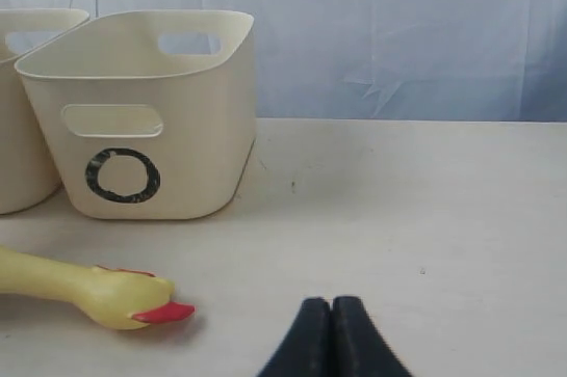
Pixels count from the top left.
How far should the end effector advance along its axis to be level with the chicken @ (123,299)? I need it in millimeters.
203 mm forward.

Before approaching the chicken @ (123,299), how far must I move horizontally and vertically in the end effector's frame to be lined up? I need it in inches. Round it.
Move 5 in to the left and 5 in down.

